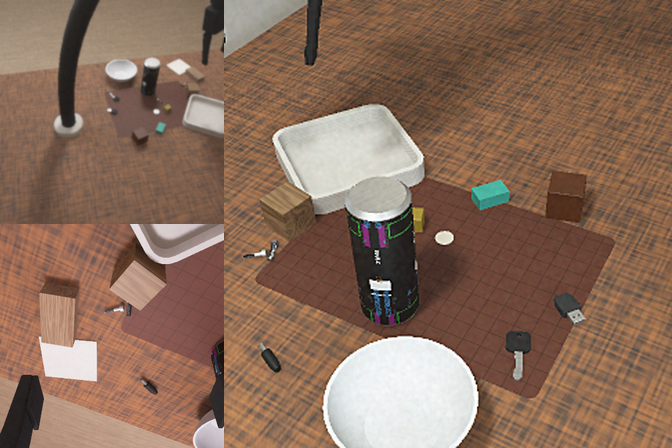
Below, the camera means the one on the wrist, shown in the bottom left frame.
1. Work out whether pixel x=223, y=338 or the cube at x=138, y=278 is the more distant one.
pixel x=223, y=338
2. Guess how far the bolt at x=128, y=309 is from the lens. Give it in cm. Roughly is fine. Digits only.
31
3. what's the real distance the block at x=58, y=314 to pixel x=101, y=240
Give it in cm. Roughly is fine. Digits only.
9
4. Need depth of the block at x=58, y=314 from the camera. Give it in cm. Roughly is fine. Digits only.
31
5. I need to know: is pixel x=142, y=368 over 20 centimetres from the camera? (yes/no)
Yes.
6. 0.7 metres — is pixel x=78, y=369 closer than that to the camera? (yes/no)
Yes.
